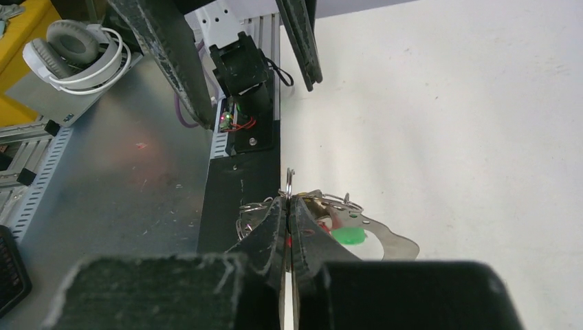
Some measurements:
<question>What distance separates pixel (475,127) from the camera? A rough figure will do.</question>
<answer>46 centimetres from the camera.</answer>
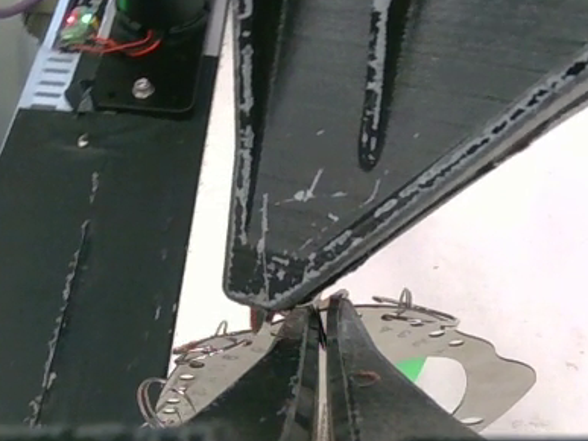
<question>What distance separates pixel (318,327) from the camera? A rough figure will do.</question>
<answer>12 centimetres from the camera.</answer>
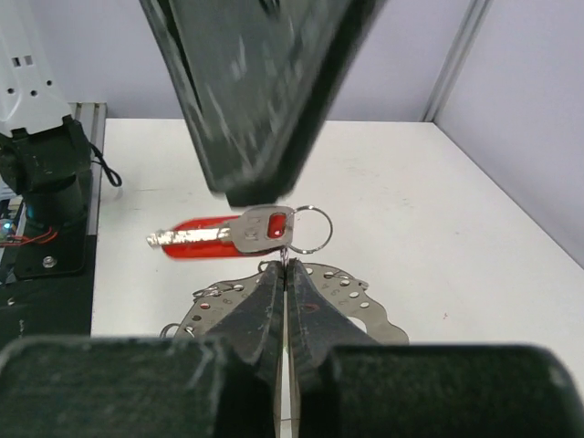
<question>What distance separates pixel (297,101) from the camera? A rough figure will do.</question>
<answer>8 centimetres from the camera.</answer>
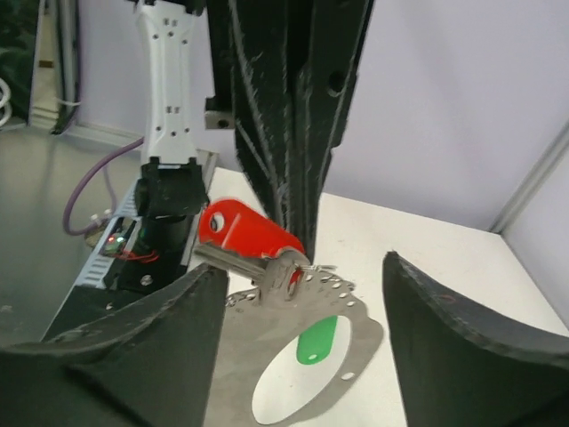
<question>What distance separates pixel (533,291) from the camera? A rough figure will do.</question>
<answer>77 centimetres from the camera.</answer>
